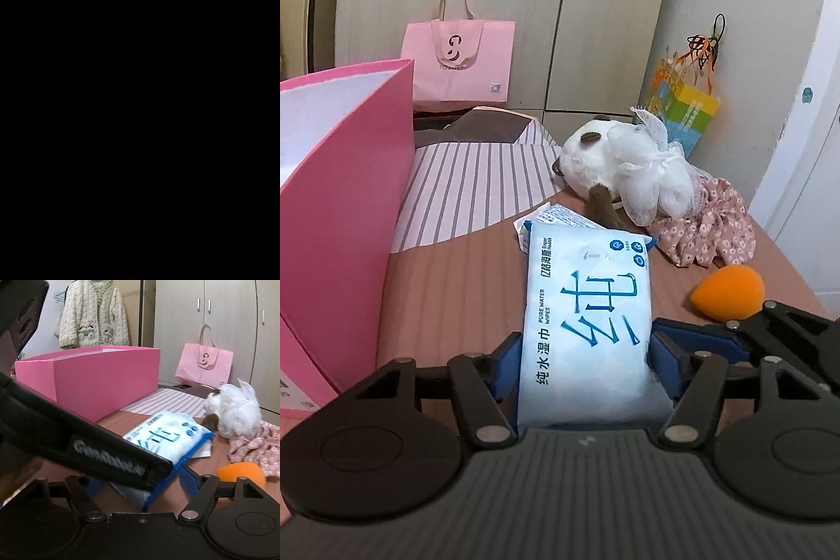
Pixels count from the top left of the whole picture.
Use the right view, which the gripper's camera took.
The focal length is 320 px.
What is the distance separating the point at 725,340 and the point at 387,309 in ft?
0.618

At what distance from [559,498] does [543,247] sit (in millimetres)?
139

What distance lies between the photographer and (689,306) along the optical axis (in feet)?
0.697

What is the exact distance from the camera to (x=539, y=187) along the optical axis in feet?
0.973

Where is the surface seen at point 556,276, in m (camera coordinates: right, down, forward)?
(-0.002, -0.002, 0.164)

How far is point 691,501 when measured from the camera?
0.135 ft

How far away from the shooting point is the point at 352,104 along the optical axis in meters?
0.242

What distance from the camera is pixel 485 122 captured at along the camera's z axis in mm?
473

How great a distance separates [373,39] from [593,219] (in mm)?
956

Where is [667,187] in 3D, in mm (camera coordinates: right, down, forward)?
(81, -70, 226)

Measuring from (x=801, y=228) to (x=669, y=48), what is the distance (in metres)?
0.717

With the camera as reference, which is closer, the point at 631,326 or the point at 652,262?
the point at 631,326

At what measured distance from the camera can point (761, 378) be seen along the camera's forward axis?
7.8 centimetres

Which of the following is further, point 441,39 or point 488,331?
point 441,39

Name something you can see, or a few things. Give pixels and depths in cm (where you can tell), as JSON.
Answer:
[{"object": "brown table", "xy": [452, 293], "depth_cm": 19.1}, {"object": "wipes pack", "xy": [588, 318], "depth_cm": 15.3}, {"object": "plush toy", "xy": [588, 161], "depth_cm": 25.3}, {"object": "pink box", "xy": [323, 215], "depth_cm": 9.3}, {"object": "smaller white packet", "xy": [547, 215]}, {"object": "orange sponge", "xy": [728, 290], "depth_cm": 18.8}]

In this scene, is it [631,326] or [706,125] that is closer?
[631,326]

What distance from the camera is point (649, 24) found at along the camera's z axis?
2.662 ft

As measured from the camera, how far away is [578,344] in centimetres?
14.6
